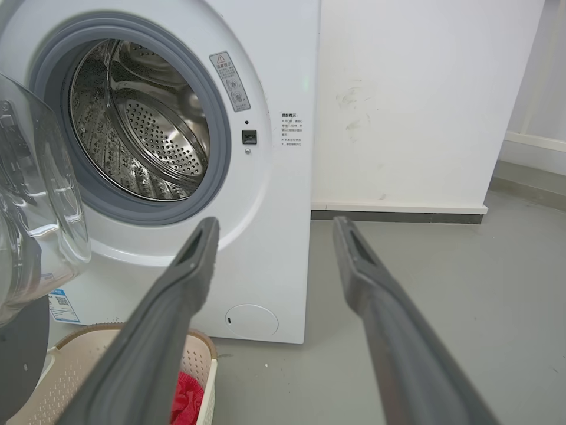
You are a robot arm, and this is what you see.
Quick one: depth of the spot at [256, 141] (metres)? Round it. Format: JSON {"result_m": 0.45}
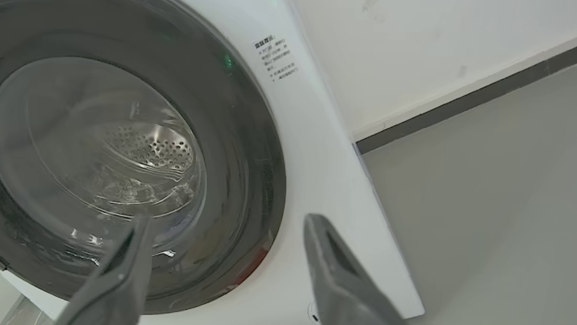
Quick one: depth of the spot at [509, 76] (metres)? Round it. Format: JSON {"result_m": 1.06}
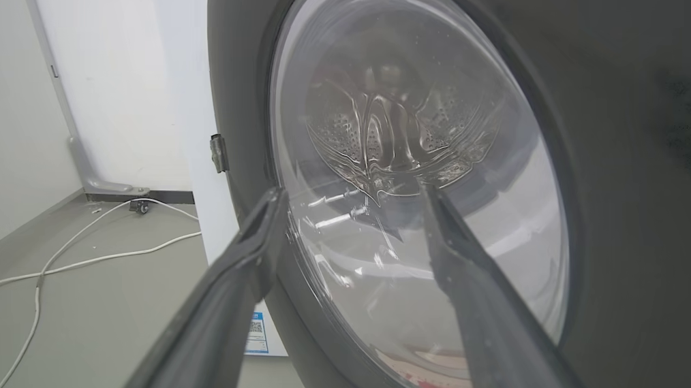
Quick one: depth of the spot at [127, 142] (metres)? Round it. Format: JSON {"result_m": 1.09}
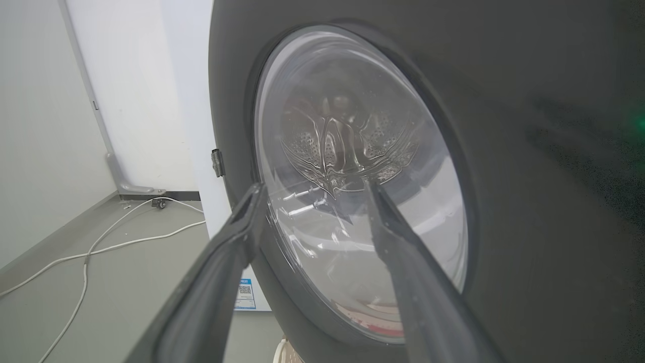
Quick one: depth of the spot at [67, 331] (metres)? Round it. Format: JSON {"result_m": 0.60}
